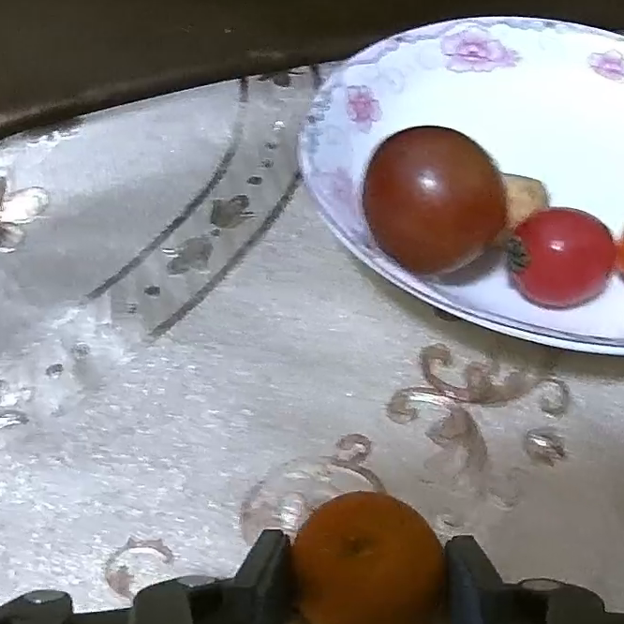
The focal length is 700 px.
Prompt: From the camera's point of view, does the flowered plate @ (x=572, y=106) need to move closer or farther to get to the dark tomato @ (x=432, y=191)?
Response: closer

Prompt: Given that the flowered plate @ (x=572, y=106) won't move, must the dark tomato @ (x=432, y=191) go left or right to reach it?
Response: right

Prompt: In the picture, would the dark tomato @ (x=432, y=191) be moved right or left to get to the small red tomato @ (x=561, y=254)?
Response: right

